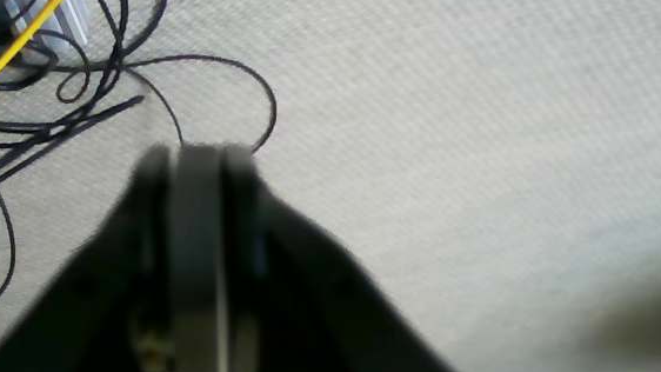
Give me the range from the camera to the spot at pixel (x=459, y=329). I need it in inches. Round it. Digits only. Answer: 46
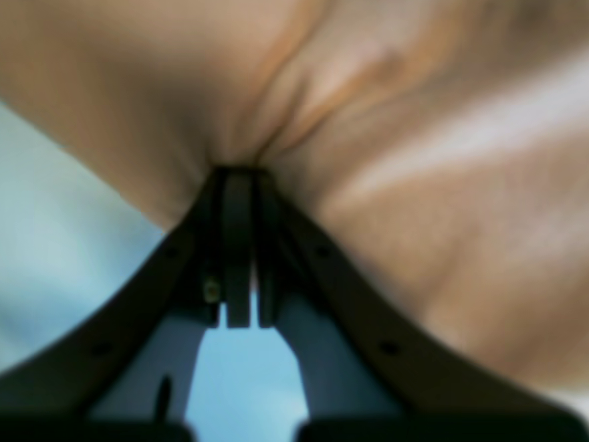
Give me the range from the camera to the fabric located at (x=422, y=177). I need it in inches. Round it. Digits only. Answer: 5
